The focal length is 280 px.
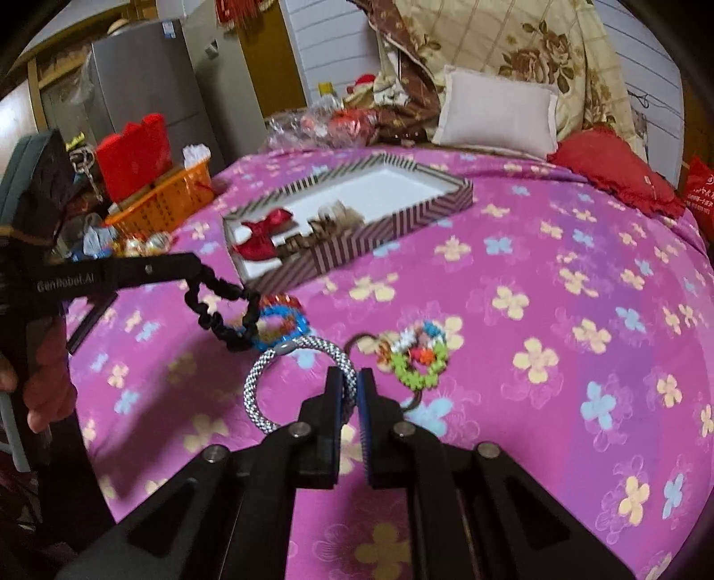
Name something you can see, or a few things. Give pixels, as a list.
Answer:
- colourful flower hair tie (416, 356)
- black scrunchie (223, 312)
- silver-white rope bracelet (267, 380)

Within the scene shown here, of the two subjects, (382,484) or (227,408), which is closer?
(382,484)

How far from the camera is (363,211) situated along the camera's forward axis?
383 millimetres

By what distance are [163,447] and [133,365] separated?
0.463 ft

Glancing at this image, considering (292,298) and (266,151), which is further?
(266,151)

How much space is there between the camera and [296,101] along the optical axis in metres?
1.087

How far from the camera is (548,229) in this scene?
11.08 inches

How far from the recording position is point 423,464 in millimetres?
61

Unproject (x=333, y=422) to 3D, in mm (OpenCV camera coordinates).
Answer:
(-4, 38, 82)

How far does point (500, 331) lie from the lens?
20.0cm

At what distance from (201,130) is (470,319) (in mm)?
1599

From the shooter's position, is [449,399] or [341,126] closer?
[449,399]

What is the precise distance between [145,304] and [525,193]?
650 millimetres

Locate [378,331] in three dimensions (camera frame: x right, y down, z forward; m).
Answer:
(0.028, 0.022, 0.228)

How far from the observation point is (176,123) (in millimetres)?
971

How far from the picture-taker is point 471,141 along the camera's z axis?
656 millimetres

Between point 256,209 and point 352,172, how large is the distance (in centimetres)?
18.9

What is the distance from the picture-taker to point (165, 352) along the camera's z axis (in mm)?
263
